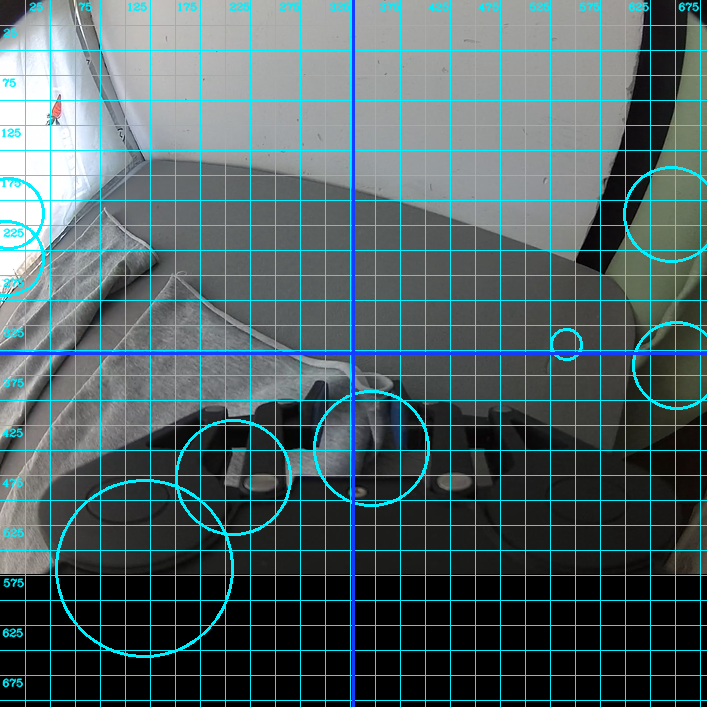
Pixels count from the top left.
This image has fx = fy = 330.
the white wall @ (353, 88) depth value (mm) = 223
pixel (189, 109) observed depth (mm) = 337
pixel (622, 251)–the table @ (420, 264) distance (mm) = 167
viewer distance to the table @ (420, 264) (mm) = 246
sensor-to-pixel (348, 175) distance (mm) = 302
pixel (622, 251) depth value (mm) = 198
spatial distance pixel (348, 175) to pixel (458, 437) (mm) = 280
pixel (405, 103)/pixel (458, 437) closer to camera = pixel (458, 437)
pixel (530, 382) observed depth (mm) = 184
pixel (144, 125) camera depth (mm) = 414
